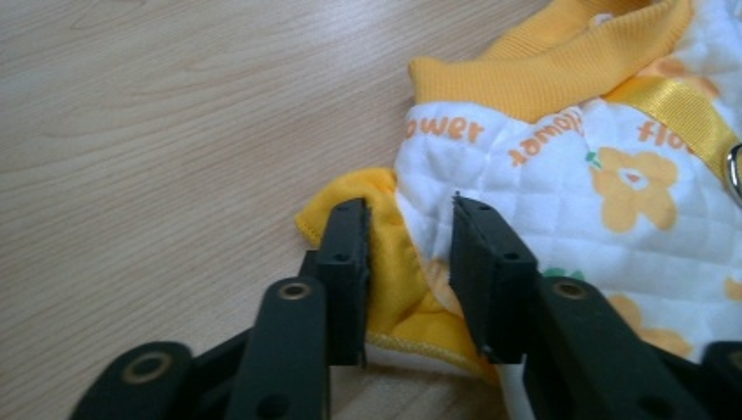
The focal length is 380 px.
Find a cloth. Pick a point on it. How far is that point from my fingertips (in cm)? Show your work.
Where the fingertips would meet: pixel (403, 235), depth ≈ 11.4 cm
Cloth: pixel (616, 205), depth ≈ 10.0 cm
Ahead = object depth - fingertip depth = 10.0 - 11.4 = -1.4 cm
Right of the fingertips ≈ 5.5 cm
Down from the fingertips ≈ -0.9 cm
Total distance = √(ahead² + right² + down²) = √((-1.4)² + 5.5² + (-0.9)²) = 5.7 cm
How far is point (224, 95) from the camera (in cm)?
14.0
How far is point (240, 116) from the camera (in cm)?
13.6
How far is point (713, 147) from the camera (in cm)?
11.2
